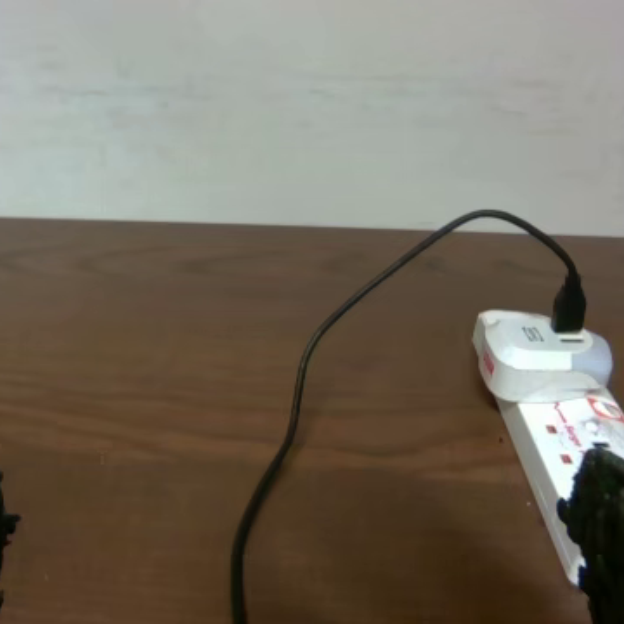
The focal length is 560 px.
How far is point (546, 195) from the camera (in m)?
0.55
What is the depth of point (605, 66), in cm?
49.3
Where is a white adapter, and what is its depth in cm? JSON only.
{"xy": [546, 366], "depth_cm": 31.6}
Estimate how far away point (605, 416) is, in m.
0.32
